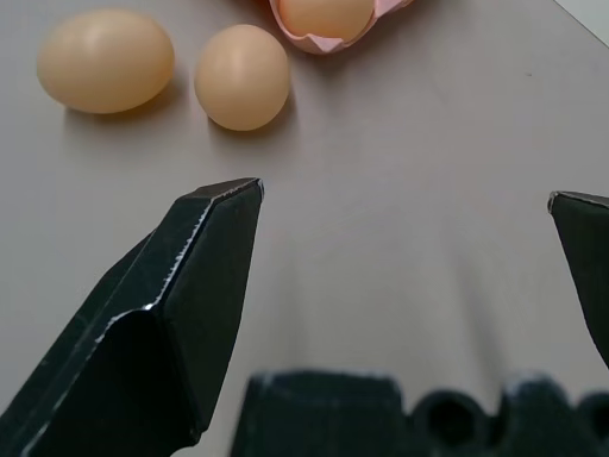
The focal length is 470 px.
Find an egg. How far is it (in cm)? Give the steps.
Location: (106, 61)
Edge pixels: (105, 10), (105, 113)
Span in the image = 113 - 10 = 103 px
True span ≈ 4.0 cm
Distance = focal length · true span / span in the image = 470 · 4.0 / 103 = 18.3 cm
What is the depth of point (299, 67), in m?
0.238
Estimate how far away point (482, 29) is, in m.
0.290
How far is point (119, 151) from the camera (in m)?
0.191
